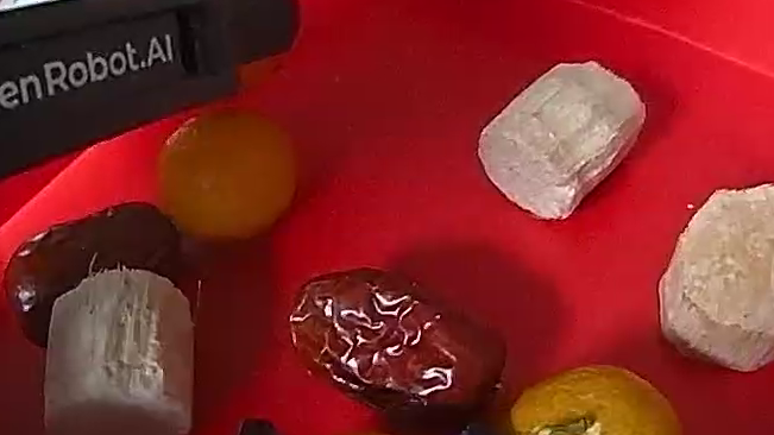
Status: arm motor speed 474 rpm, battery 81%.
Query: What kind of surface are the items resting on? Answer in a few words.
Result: A smooth, bright red surface
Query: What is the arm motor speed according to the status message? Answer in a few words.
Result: 474 rpm
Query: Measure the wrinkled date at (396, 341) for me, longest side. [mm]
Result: 43 mm
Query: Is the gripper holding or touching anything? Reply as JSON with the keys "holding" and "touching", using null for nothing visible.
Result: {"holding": null, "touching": null}
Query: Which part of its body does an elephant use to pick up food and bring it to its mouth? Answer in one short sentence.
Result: An elephant uses its trunk.
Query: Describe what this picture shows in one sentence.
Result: Shiny brown dates, small orange citrus-like fruits and pale, fibrous cylindrical chunks lie on a bright red surface, with part of a dark device bearing white lettering at the top left.
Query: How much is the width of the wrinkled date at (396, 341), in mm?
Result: 25 mm
